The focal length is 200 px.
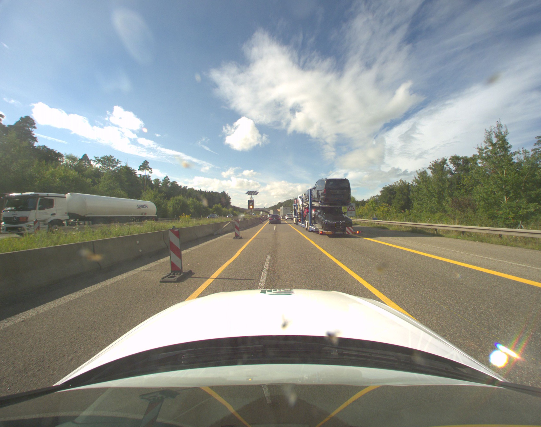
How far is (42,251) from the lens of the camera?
458cm

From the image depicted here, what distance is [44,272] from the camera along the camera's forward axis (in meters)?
4.55

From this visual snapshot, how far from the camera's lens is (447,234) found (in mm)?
12913

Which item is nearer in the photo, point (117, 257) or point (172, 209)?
point (117, 257)

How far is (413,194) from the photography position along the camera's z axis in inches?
1260

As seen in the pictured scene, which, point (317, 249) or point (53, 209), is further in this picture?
point (53, 209)

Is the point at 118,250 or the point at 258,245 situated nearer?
the point at 118,250

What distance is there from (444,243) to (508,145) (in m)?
18.8

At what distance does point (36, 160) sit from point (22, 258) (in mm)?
56112

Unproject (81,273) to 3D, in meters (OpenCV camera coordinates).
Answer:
(-4.97, 1.56, 5.21)

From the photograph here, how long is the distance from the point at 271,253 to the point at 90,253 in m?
5.56

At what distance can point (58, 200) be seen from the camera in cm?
1514

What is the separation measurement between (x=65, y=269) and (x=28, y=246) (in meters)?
0.86

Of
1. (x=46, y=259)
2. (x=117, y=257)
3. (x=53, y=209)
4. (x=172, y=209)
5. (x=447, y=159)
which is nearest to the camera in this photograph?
(x=46, y=259)

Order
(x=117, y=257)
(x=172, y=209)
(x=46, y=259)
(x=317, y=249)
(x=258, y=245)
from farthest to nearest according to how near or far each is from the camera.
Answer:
(x=172, y=209)
(x=258, y=245)
(x=317, y=249)
(x=117, y=257)
(x=46, y=259)

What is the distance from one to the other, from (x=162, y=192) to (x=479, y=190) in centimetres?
5290

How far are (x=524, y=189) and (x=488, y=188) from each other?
95.8 inches

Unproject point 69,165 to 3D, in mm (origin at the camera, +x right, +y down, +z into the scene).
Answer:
(-47769, -10852, 47295)

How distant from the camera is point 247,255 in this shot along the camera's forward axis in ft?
24.4

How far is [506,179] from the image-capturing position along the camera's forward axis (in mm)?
19406

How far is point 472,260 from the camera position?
20.6 feet

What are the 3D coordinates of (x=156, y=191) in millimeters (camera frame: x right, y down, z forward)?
(-26606, -4532, 45514)

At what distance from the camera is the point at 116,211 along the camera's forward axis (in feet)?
67.1
